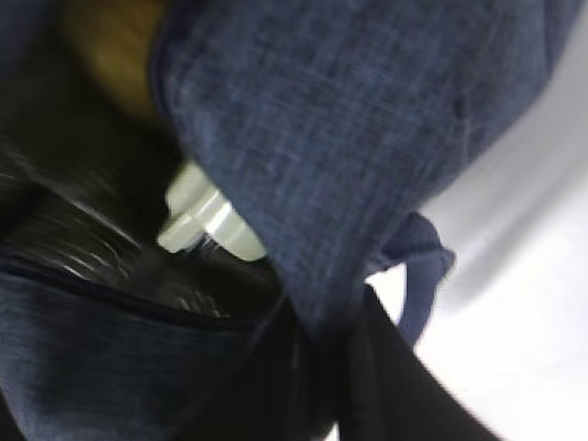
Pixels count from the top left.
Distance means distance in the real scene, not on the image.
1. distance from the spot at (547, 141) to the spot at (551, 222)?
It's about 0.035m.
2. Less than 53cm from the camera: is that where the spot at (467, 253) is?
Yes.
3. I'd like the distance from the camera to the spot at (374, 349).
The depth is 0.091m.
